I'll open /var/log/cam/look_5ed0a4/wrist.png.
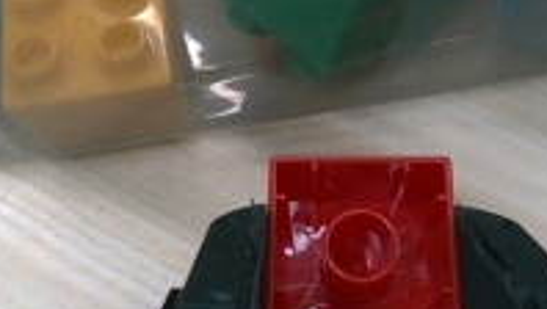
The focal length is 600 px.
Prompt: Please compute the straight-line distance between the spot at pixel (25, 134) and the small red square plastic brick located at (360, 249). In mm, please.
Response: About 73 mm.

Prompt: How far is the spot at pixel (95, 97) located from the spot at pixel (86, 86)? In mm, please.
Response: About 5 mm.

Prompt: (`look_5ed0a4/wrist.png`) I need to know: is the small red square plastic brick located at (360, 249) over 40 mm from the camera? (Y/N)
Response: Y.

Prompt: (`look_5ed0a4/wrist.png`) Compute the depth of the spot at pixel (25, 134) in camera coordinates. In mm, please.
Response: About 123 mm.

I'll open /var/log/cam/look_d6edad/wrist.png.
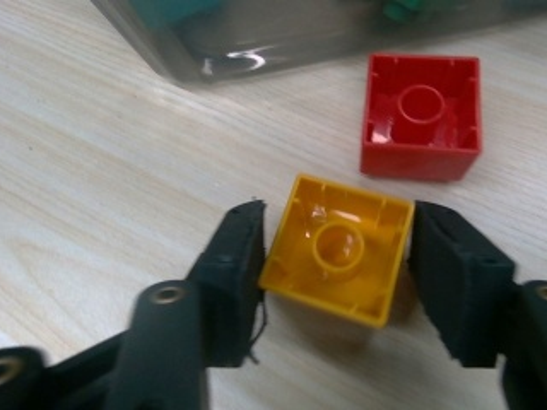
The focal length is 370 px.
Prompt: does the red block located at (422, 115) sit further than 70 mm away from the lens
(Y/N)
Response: Y.

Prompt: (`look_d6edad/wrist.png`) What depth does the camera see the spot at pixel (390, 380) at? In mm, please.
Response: About 100 mm.

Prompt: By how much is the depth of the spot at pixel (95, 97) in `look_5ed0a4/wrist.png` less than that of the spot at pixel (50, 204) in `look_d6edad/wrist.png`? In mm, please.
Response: 25 mm.

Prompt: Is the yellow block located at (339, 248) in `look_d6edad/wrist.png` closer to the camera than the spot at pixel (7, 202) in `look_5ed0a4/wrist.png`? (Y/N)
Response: Y.

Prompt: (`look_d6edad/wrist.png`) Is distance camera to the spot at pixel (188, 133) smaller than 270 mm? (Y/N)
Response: Y.

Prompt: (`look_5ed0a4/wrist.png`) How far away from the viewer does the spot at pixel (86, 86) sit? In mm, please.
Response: About 110 mm.

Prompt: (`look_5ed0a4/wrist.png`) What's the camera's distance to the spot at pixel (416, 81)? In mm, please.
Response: About 130 mm.

